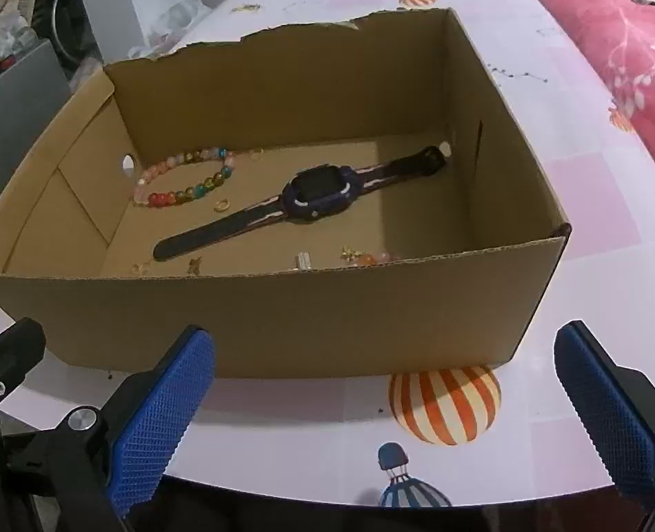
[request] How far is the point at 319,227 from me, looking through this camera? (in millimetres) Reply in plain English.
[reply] Looking through the camera, the point at 319,227 is about 304 mm away.
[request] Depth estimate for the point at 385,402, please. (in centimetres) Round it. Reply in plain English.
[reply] The point at 385,402 appears at a camera distance of 22 cm.
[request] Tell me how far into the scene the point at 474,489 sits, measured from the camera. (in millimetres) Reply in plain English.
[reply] Looking through the camera, the point at 474,489 is about 185 mm away.
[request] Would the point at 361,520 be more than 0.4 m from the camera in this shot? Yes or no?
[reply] no
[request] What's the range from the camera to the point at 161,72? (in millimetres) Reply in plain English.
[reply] Looking through the camera, the point at 161,72 is about 314 mm away.
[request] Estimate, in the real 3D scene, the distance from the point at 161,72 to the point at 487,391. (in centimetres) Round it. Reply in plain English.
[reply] The straight-line distance between the point at 161,72 and the point at 487,391 is 34 cm.
